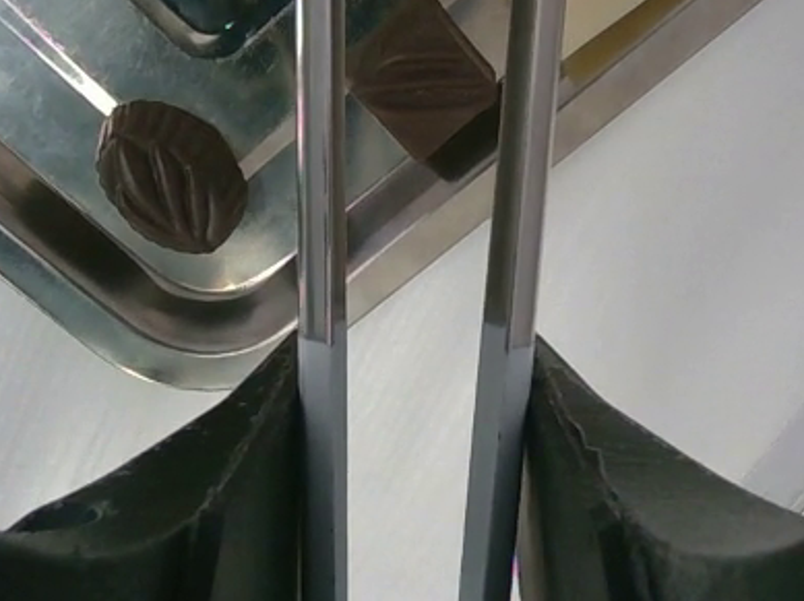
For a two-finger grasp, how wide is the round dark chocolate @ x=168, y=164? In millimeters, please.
The round dark chocolate @ x=168, y=164: about 34 mm.
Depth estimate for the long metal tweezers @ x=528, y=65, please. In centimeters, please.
Somewhere near 11.5 cm.
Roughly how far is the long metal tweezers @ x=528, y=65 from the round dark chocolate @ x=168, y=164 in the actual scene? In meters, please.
It comes to 0.097 m.
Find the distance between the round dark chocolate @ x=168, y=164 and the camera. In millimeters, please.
Maybe 185 mm.
